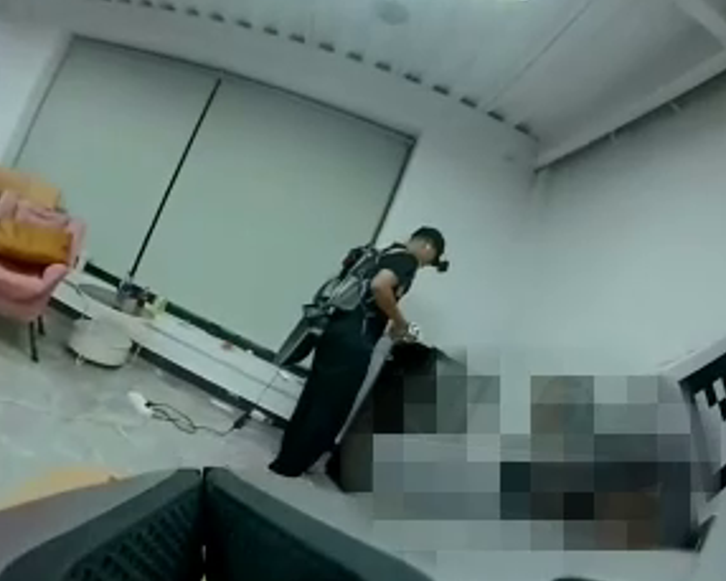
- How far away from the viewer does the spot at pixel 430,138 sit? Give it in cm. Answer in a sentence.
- The z-distance from the camera to the spot at pixel 430,138 is 325.3 cm.
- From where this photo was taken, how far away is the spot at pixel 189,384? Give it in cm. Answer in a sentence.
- From where the picture was taken, the spot at pixel 189,384 is about 283.2 cm away.
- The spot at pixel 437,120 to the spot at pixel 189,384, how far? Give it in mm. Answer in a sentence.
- The distance separating the spot at pixel 437,120 and the spot at pixel 189,384 is roughly 2992 mm.
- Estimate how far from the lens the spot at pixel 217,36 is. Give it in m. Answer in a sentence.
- From the viewpoint of this photo, the spot at pixel 217,36 is 2.931 m away.
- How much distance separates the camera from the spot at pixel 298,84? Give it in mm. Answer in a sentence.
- The camera is separated from the spot at pixel 298,84 by 3065 mm.
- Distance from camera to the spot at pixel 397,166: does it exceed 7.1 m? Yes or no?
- no
